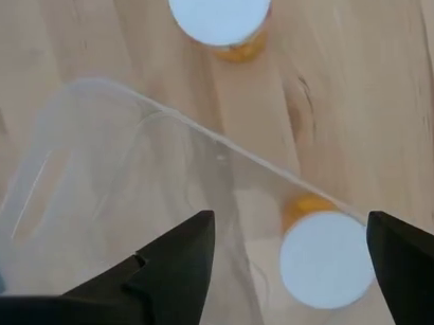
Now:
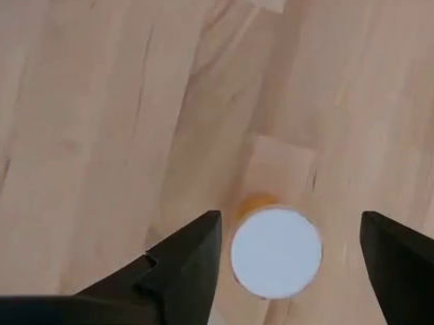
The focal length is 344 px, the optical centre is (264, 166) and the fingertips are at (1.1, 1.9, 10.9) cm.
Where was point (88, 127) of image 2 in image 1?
[39, 31]
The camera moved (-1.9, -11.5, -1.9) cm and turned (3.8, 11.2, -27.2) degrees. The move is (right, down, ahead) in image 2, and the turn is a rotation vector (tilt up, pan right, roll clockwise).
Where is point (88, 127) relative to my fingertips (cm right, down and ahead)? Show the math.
Same point in image 1: (39, 31)
Lens distortion: small
Without the rotation = (39, 31) rotated by (-3.8, -11.2, 27.2) degrees = (38, -73)
Shift in y = -73 - 127 = -200 px
Pixels from centre = -73 - 166 = -239 px
Depth = (focal length · move down - pixels from centre · move ahead) / shift = (344 · (-11.5) - (-239) · (-1.9)) / (-200) = (-3956 - 454.1) / (-200) = -4410.1 / (-200) = 22.1 cm
Right of the camera = (x - centre x) · depth / focal length = (88 - 264) · 22.1 / 344 = -11.3 cm
Down from the camera = (y - centre y) · depth / focal length = (127 - 166) · 22.1 / 344 = -2.5 cm
Offset = (right, down, depth) - fingertips = (-11.3, -2.5, 22.1) - (1.1, 1.9, 10.9) = (-12.4, -4.4, 11.2) cm
Would the fingertips close on that exact spot? no
